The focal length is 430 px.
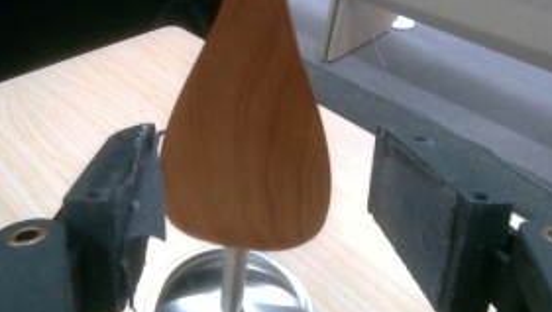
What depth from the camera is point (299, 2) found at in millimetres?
2443

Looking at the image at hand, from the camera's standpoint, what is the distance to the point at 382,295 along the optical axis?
0.418 m

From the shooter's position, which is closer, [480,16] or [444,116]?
[480,16]

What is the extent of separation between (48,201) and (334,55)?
1.789 meters

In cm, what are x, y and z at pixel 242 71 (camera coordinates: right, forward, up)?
(-1.2, 14.7, 2.9)

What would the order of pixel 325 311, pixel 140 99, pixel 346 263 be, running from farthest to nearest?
pixel 140 99, pixel 346 263, pixel 325 311

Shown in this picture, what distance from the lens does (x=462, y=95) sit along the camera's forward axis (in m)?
1.968

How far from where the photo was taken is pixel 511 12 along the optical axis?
4.926ft

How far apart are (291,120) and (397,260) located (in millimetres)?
336

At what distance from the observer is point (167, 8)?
5.175 feet

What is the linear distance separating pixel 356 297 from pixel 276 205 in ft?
0.875

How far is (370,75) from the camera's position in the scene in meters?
2.003

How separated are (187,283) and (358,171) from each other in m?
0.255

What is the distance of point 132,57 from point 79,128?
19.5cm

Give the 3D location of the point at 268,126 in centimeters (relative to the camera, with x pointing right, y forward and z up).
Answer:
(-0.3, 15.9, 1.1)

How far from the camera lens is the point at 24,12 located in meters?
1.074

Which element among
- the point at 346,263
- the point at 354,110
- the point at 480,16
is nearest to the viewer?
the point at 346,263

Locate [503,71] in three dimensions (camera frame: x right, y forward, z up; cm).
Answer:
(109.6, 218.3, 41.5)

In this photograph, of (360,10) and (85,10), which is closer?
(85,10)

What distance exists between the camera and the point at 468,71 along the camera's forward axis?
2.141 m

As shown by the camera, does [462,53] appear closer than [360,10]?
No

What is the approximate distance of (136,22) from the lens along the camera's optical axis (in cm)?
147.2

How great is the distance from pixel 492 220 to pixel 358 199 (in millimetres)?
437
